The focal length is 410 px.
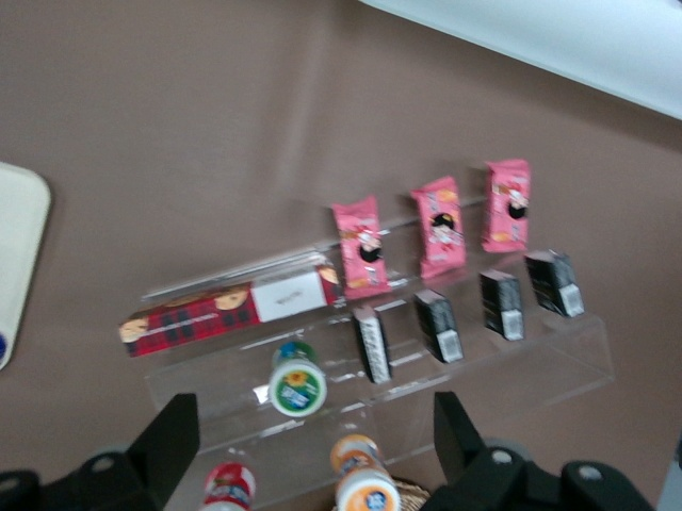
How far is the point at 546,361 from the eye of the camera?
620 mm

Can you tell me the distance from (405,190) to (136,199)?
0.354 meters

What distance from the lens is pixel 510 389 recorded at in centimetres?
61.6

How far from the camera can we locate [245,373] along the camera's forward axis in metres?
0.523

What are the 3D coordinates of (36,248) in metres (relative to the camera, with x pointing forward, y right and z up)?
(0.509, -0.387, 0.010)

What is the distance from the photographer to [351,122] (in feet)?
1.811

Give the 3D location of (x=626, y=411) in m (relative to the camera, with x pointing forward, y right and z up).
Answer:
(0.648, 0.447, -0.248)

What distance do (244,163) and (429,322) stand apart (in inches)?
12.19

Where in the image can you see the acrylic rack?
(512, 362)

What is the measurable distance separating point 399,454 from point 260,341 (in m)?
0.266

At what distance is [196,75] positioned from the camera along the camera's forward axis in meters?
0.520

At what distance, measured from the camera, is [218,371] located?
1.708 ft

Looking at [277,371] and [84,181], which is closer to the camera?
[277,371]

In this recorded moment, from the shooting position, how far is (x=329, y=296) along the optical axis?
455mm

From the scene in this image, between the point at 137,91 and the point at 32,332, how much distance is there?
1.102ft

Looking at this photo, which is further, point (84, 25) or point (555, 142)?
point (555, 142)

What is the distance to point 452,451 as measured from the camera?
0.370 ft

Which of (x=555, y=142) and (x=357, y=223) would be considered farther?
(x=555, y=142)
